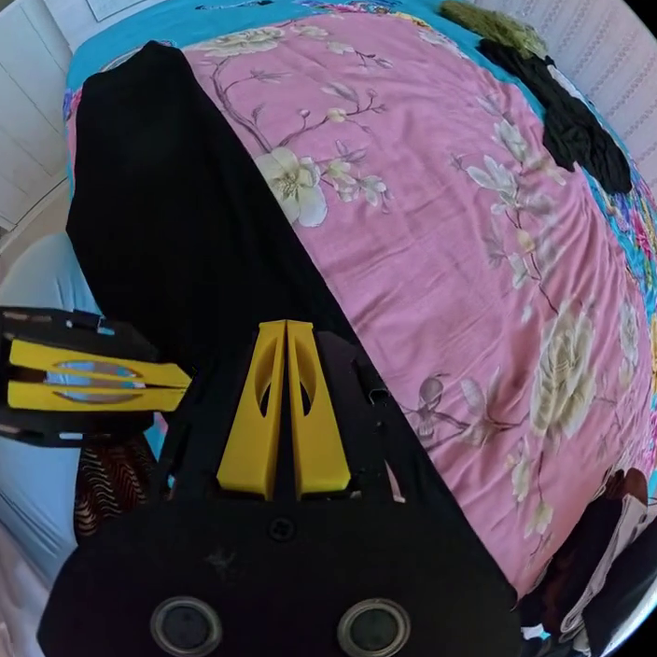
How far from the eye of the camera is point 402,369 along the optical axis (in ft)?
0.83

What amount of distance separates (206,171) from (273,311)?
179mm

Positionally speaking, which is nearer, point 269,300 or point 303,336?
point 303,336

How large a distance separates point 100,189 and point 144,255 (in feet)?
0.44

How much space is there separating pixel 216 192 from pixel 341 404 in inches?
10.21

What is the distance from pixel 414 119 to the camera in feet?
0.98

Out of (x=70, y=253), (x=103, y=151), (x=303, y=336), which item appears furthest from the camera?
(x=70, y=253)

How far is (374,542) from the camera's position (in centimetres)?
4.3

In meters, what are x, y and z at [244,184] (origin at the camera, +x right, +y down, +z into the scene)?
(-0.085, -0.154, 0.242)

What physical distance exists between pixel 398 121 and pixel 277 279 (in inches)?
11.27

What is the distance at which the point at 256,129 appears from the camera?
0.832ft

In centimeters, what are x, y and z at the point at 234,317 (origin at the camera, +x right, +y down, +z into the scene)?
(-8.6, -1.0, 22.9)

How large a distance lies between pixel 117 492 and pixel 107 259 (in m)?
0.42

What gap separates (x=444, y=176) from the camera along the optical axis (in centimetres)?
29.6

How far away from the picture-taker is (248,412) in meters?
0.07

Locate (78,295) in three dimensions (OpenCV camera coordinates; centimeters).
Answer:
(-36.6, -5.0, 26.8)

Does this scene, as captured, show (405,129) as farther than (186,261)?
Yes

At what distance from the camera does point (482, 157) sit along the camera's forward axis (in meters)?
0.32

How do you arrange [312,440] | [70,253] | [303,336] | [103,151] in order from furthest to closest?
[70,253], [103,151], [303,336], [312,440]

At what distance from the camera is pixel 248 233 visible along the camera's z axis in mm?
238

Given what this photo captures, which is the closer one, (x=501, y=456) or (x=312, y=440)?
(x=312, y=440)

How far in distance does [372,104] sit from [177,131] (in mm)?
266

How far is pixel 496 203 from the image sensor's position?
0.31 m
